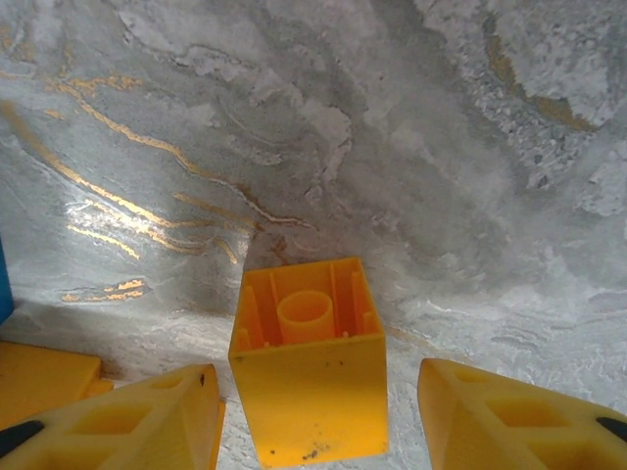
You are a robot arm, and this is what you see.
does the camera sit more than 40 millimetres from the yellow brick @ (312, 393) Yep.
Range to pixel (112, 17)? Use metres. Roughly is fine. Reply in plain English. The range from the camera to pixel (112, 17) is 0.07 metres.
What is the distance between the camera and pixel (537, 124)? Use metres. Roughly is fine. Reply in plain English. Pixel (537, 124) sits 0.09 metres from the camera.
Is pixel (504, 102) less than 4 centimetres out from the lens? Nope.
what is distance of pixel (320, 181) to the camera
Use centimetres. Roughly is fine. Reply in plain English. The z-distance from the camera to pixel (320, 181) is 9 centimetres.
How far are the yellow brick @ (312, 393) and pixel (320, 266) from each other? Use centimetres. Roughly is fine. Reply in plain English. Straight-line distance, the yellow brick @ (312, 393) to pixel (320, 266): 3 centimetres.
